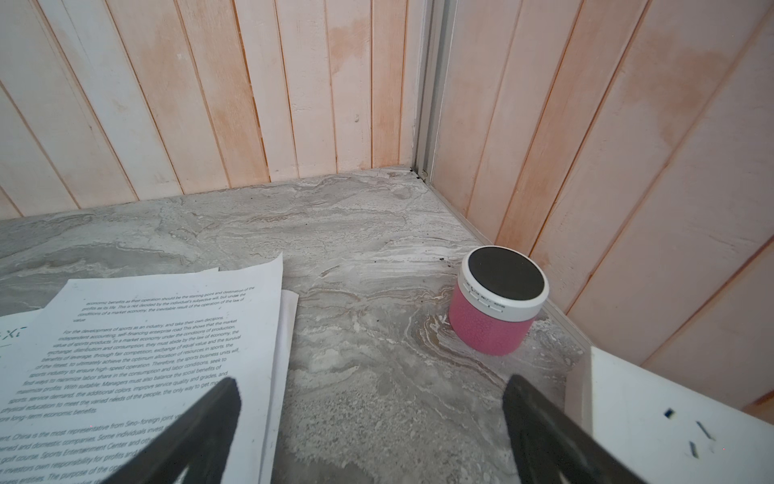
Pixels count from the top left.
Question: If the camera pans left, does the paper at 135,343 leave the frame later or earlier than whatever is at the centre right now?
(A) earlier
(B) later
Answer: B

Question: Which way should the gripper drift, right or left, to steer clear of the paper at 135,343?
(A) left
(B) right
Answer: B

